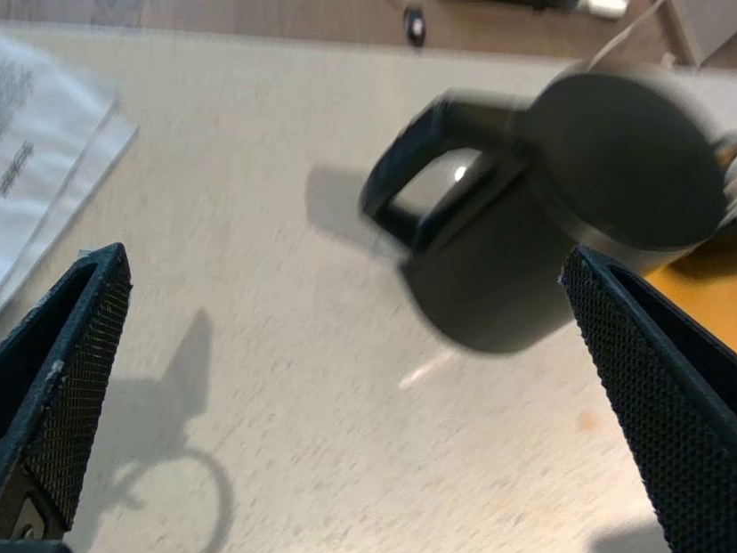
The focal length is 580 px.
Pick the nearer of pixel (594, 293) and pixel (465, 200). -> Pixel (594, 293).
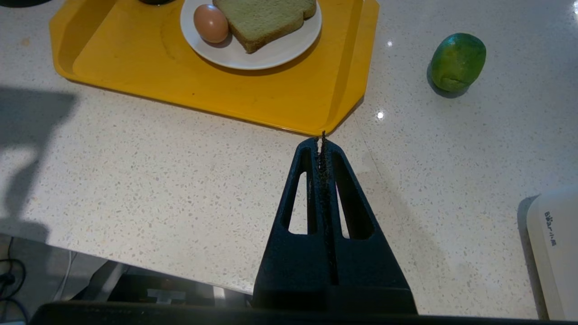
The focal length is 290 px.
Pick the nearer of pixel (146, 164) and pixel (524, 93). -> Pixel (146, 164).
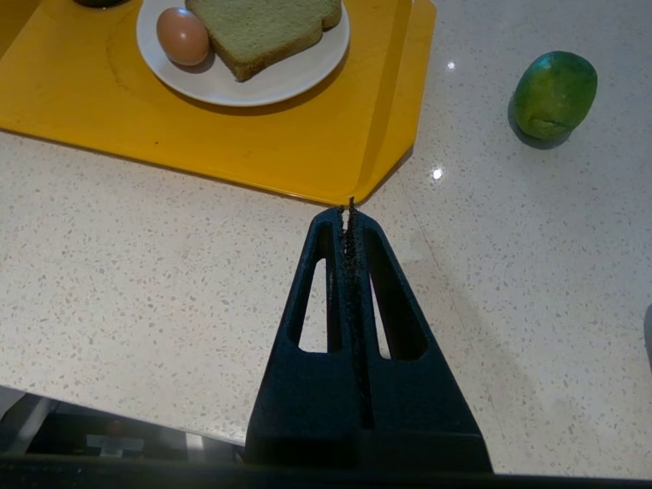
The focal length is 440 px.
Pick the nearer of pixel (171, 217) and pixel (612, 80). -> Pixel (171, 217).
